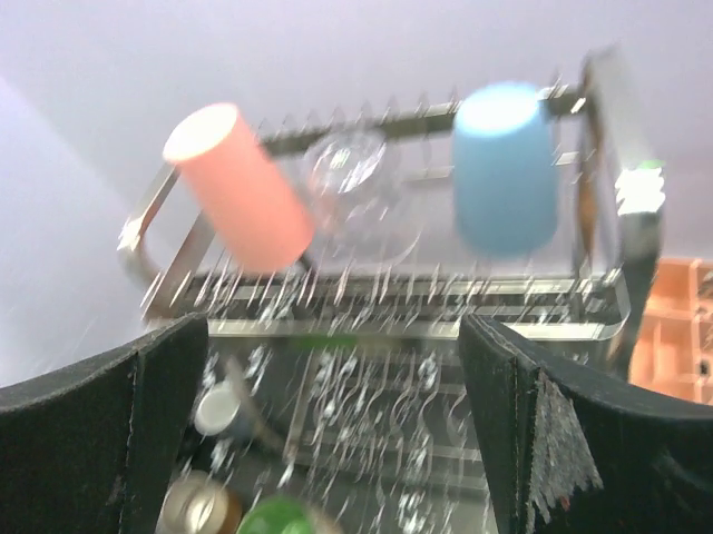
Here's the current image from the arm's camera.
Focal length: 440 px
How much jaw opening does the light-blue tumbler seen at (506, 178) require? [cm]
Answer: I'd say 6.6 cm.
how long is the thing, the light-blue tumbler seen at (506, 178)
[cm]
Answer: 12.1 cm.
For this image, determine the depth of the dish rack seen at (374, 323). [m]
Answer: Depth: 0.289 m.
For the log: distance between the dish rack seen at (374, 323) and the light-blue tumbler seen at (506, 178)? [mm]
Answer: About 127 mm, straight-line.
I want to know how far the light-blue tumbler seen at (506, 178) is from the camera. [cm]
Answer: Roughly 28.3 cm.
